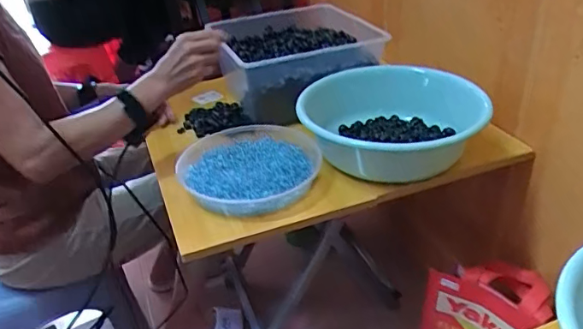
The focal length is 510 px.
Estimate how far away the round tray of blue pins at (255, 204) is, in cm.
84.4
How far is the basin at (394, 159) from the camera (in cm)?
83.8
